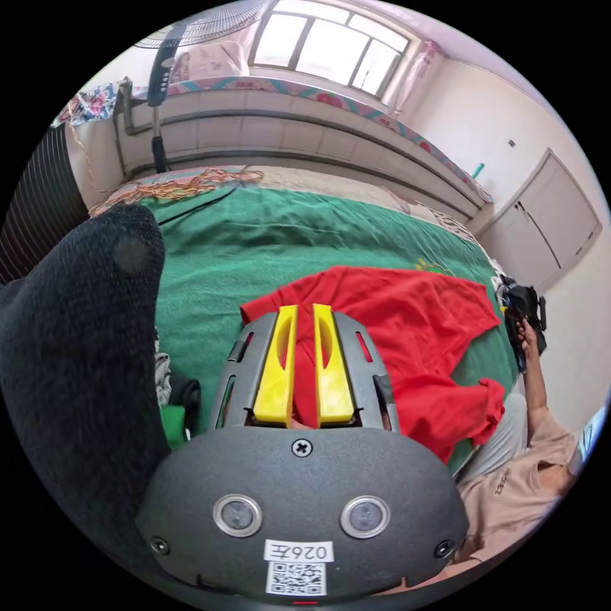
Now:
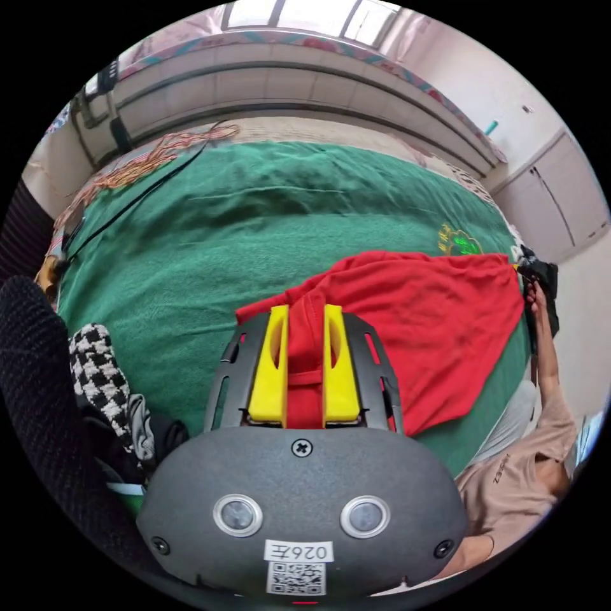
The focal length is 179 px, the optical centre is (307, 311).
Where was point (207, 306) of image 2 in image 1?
[237, 297]
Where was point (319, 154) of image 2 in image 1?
[323, 204]
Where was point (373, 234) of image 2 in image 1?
[360, 263]
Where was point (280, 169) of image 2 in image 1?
[295, 212]
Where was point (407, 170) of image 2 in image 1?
[390, 217]
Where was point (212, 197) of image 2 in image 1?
[245, 225]
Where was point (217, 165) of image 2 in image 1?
[249, 202]
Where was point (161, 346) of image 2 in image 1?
[194, 321]
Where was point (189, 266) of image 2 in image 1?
[225, 270]
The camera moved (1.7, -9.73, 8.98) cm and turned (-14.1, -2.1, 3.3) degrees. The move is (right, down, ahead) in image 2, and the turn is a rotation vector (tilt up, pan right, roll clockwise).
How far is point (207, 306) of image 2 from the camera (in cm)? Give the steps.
Same point in image 1: (237, 297)
Lens distortion: too large to triangulate
Estimated depth ≈ 24.4 cm
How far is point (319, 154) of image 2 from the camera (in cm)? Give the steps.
Same point in image 1: (323, 204)
Lens distortion: too large to triangulate
Estimated depth ≈ 34.5 cm
